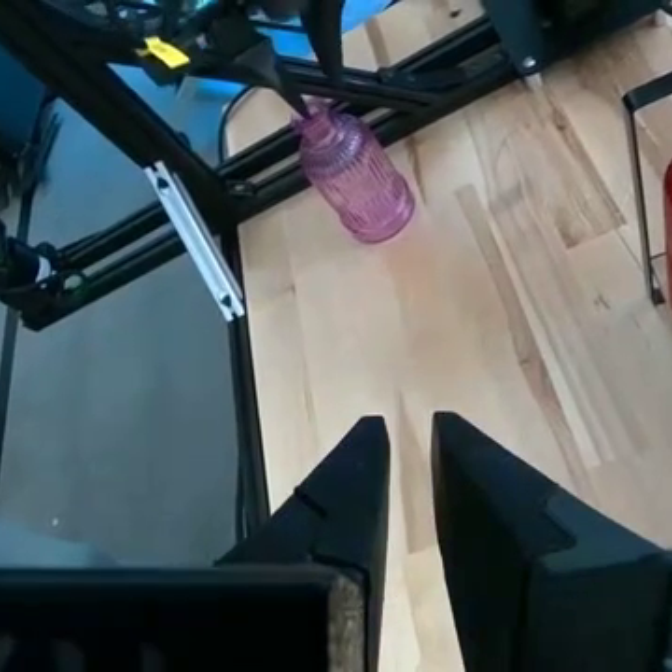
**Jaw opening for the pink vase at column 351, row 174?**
5.7 cm

